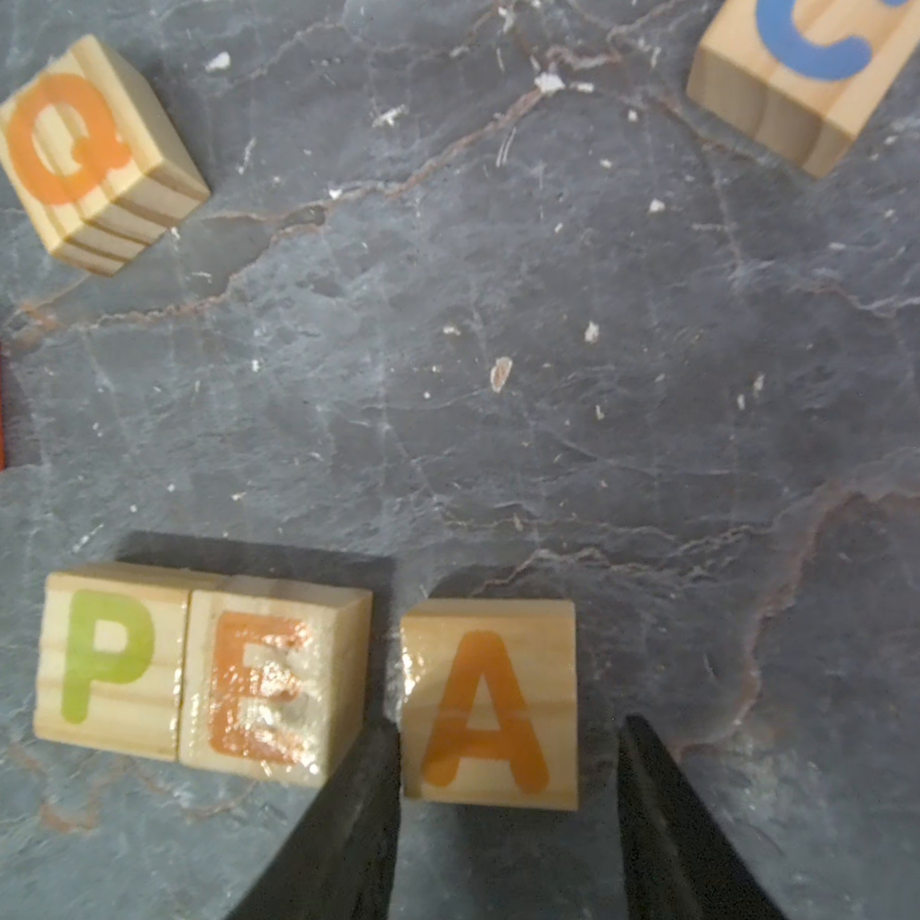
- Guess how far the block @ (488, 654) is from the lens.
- I'd say 92mm.
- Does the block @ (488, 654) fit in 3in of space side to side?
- Yes
